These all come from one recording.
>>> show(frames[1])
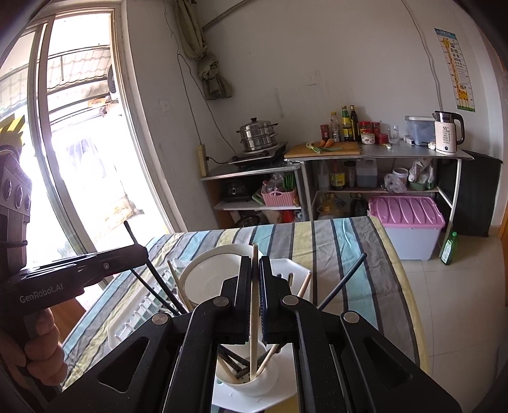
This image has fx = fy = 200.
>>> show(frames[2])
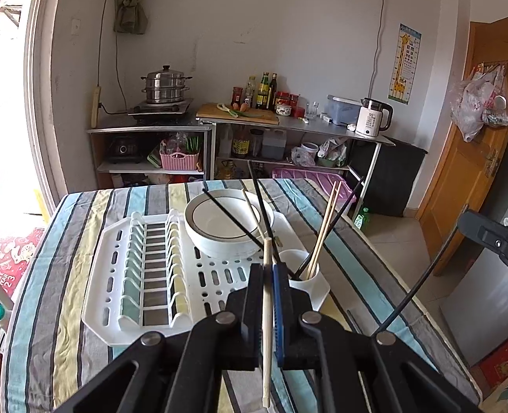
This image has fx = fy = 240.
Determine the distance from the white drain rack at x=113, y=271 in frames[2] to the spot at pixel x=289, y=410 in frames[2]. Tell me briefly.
Looks like 34.6 cm.
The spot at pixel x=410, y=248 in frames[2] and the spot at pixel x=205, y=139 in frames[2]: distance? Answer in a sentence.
The distance is about 166.5 cm.
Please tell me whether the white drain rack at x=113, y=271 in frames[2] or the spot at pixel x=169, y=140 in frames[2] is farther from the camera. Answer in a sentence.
My answer is the spot at pixel x=169, y=140 in frames[2].
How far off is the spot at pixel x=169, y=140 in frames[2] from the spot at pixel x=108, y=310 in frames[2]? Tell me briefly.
115.0 cm
